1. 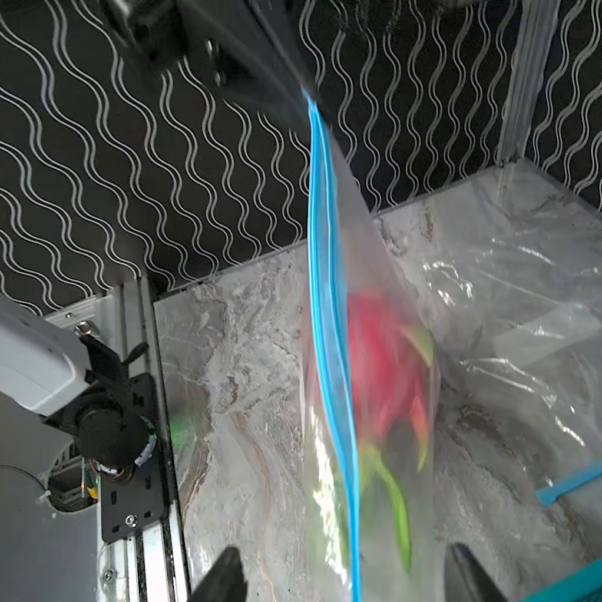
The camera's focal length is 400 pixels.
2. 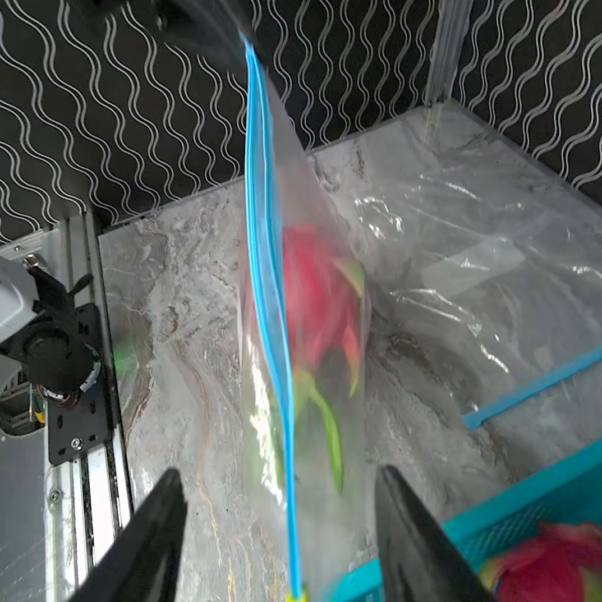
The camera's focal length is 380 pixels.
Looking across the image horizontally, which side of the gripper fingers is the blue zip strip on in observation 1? right
